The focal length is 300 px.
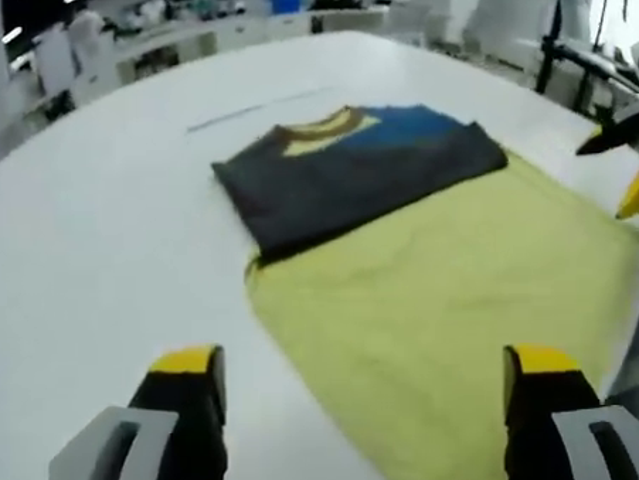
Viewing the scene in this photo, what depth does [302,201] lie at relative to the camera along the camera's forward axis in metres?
0.269

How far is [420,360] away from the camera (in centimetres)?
16.9

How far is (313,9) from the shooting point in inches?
83.22

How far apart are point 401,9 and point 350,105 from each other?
2.293 metres

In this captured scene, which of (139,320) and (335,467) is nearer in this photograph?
(335,467)

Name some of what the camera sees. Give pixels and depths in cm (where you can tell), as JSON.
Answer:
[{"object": "folded garment", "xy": [357, 162], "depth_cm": 31.2}, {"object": "pale yellow template sheet", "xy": [456, 299], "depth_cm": 19.5}, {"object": "round white table", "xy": [68, 245]}]

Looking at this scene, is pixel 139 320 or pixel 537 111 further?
pixel 537 111

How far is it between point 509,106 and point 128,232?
2.068ft

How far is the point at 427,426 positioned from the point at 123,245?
0.297 m

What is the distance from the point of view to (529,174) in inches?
11.50

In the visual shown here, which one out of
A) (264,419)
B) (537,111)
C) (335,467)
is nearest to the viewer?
(335,467)

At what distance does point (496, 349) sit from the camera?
0.542 feet

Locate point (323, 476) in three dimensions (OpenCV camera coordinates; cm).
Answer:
(-0.3, 12.9, 12.7)

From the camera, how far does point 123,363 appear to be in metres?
0.175

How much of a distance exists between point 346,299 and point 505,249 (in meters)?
0.143

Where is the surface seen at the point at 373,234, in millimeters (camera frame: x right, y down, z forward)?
(44, -5, 244)

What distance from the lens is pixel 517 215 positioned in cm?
24.6

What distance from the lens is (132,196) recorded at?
31.1 centimetres
